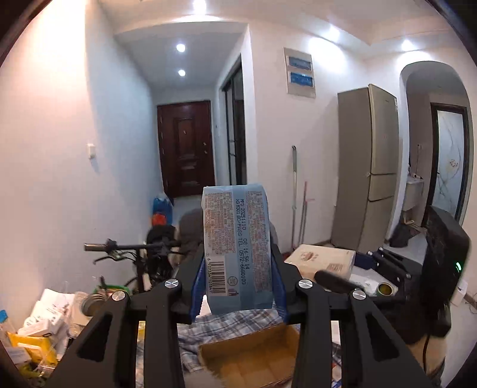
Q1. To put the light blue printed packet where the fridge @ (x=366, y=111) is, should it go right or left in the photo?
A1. right

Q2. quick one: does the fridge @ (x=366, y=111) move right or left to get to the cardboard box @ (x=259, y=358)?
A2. left

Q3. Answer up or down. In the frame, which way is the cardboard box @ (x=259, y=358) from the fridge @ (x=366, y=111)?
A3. down

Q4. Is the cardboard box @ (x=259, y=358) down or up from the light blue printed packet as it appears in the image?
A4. down

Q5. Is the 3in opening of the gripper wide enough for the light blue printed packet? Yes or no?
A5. Yes.

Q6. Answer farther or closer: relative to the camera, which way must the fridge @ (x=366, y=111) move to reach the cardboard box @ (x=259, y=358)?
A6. closer

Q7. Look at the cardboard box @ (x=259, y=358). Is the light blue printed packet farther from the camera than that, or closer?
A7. closer

